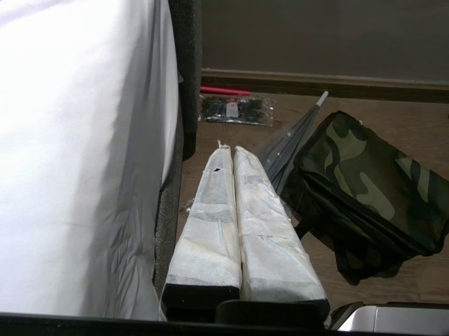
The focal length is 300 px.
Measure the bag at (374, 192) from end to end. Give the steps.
Real span ≈ 28.2 cm
Edge pixels: (335, 254), (401, 152)
Span in pixels = sqrt((401 - 335)^2 + (254 - 152)^2) = 121 px
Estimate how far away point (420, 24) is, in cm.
71.2
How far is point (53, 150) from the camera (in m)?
0.206
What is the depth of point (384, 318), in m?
0.447
